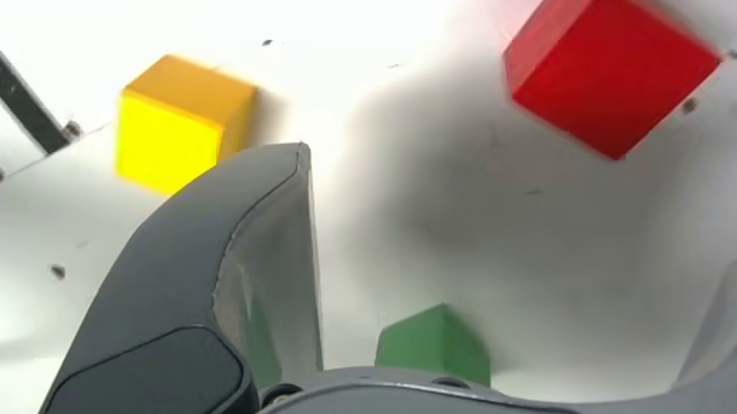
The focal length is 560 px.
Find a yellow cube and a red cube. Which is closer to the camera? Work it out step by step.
Yellow cube: pixel (185, 113), depth: about 20.0 cm
Red cube: pixel (599, 64), depth: about 15.6 cm
Comparison: 15.6 < 20.0
Answer: red cube
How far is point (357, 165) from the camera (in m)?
0.240
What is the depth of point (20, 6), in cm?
23.6
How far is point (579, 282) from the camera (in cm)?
24.6
